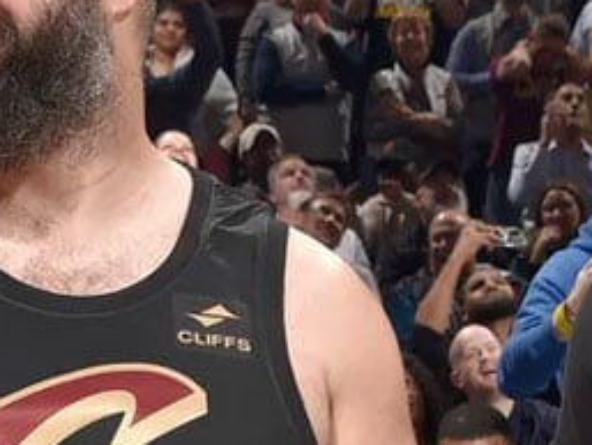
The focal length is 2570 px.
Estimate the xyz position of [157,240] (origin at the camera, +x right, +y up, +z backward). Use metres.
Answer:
(-0.17, -0.02, -3.11)

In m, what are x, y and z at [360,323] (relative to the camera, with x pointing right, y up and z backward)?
(0.08, -0.12, -3.06)

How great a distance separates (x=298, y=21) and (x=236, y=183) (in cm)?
119

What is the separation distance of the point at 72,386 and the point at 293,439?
263 millimetres

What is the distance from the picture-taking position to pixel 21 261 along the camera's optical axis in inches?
120

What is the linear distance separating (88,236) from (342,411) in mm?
371

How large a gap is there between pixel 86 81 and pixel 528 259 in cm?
694

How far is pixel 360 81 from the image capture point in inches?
485

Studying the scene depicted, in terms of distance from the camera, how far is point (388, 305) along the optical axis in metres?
10.4

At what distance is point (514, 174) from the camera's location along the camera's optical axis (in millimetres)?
11344

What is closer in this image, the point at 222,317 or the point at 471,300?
the point at 222,317

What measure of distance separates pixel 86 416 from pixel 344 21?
9659 millimetres

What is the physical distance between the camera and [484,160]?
1252 centimetres

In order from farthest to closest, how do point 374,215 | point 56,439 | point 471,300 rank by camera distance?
point 374,215 > point 471,300 > point 56,439

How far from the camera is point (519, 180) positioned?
11.3m

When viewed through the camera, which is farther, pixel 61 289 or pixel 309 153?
pixel 309 153

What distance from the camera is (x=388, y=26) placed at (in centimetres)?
1261

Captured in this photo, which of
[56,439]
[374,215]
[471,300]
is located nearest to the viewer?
[56,439]

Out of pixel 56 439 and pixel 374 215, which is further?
pixel 374 215

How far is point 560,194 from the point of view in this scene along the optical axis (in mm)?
9488

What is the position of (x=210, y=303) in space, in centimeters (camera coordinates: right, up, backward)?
(-10, -9, -304)

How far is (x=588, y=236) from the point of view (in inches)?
284

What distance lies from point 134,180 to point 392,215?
7.64 m
